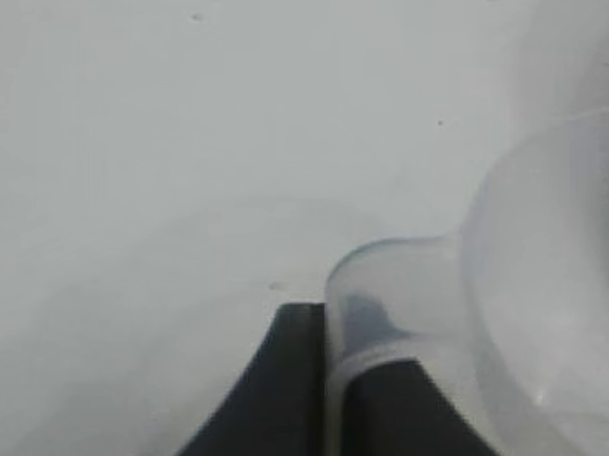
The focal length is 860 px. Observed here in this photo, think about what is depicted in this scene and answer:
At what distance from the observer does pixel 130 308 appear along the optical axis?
8.76 inches

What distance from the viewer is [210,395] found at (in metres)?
0.205

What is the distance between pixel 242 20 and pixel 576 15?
0.111 meters

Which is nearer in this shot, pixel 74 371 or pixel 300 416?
pixel 300 416

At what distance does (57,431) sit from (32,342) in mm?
27

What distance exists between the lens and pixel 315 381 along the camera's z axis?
0.099 m

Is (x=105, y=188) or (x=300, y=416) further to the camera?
(x=105, y=188)

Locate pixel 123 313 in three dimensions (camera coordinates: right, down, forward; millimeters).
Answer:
(-45, 21, 222)

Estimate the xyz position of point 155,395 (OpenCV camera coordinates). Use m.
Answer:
(-0.035, 0.039, 0.207)

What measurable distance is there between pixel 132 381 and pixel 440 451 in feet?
0.454

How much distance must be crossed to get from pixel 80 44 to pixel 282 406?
0.226 meters

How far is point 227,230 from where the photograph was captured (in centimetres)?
23.4

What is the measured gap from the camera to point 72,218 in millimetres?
243

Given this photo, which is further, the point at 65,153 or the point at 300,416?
the point at 65,153

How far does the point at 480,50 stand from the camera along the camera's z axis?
10.56 inches

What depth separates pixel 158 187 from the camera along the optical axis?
9.72 inches

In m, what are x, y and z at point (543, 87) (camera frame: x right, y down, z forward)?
(0.072, -0.042, 0.255)

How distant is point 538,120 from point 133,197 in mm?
118

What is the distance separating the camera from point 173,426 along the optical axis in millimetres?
201

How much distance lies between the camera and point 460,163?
0.240 m

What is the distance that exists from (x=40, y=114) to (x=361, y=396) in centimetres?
20.5
